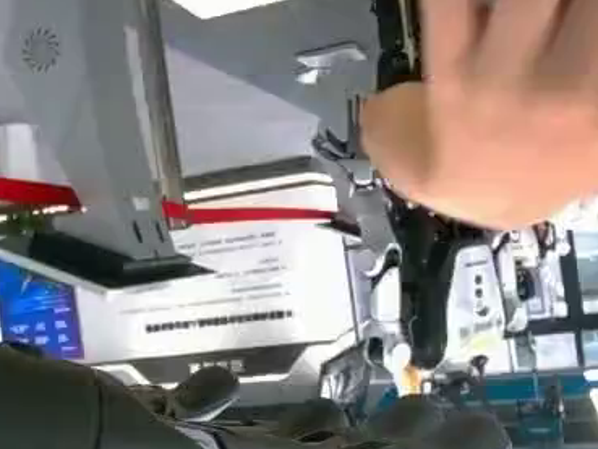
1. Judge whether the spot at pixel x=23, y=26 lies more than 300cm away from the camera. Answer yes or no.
No.
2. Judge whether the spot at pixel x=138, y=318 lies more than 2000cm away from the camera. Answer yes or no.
No.
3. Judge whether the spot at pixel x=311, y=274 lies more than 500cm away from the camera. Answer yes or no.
Yes.
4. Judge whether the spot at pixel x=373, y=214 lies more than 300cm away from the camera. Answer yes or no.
No.
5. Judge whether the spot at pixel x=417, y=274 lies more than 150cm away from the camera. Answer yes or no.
Yes.
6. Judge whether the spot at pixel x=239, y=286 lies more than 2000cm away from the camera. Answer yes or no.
No.
